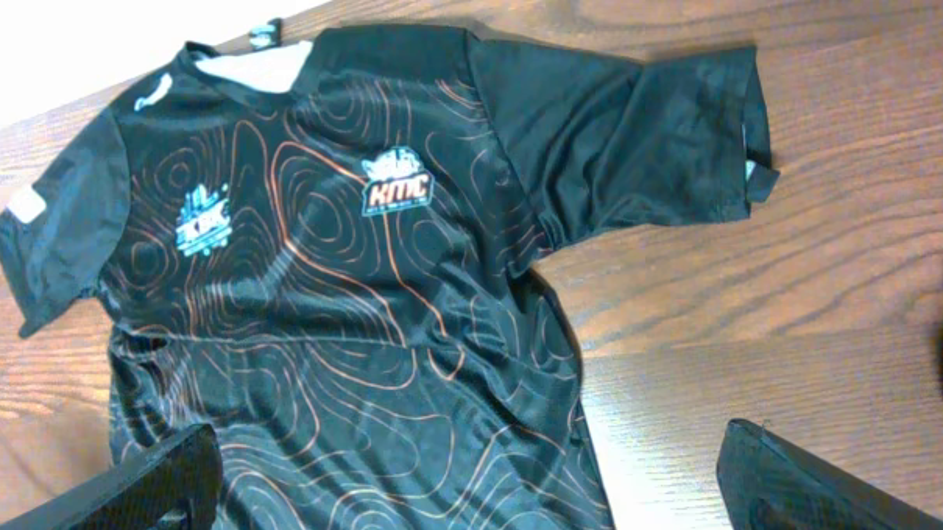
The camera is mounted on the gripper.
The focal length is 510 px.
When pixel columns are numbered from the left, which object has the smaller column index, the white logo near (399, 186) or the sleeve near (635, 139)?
the white logo

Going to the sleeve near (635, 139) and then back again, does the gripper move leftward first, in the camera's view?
no

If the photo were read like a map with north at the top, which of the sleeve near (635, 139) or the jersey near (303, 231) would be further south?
the jersey

